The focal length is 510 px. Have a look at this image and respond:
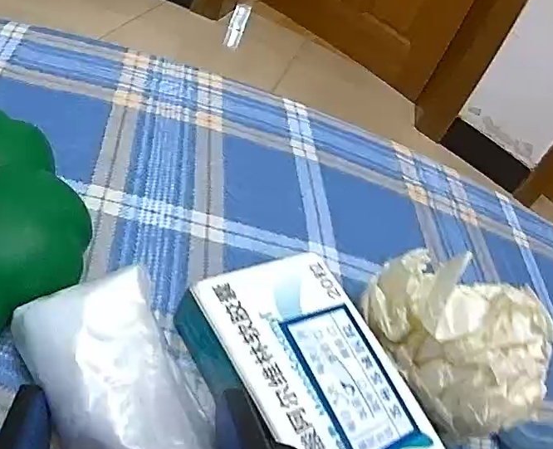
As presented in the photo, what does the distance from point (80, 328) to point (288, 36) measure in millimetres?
1882

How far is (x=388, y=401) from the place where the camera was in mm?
138

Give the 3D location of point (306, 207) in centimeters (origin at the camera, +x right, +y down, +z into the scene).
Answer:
(1.3, -0.7, 21.4)

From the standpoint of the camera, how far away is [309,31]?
1.956 meters

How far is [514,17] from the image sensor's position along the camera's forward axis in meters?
1.409

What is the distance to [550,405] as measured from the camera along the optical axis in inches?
8.00

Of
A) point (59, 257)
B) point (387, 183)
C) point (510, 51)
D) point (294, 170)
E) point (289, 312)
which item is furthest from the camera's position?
point (510, 51)

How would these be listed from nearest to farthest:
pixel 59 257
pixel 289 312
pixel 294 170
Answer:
pixel 59 257 < pixel 289 312 < pixel 294 170

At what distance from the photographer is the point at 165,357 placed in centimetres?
11.0

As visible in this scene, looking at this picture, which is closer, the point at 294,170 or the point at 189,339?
the point at 189,339

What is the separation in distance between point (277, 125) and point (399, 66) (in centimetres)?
174.9

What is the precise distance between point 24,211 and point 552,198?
219.2 centimetres

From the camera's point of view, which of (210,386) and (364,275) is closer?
(210,386)

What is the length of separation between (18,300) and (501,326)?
0.430 feet

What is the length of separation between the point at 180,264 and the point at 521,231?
0.230m

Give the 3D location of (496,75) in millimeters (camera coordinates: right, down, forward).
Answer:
(750, -490, 1539)

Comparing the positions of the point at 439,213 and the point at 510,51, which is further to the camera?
the point at 510,51

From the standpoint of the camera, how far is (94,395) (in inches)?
3.86

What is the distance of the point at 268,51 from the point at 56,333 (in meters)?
1.676

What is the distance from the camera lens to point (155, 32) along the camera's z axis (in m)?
1.482

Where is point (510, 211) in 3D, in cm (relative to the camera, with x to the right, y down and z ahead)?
(15.3, -1.1, 30.7)

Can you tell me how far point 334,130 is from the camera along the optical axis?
270 mm

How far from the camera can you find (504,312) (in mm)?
136
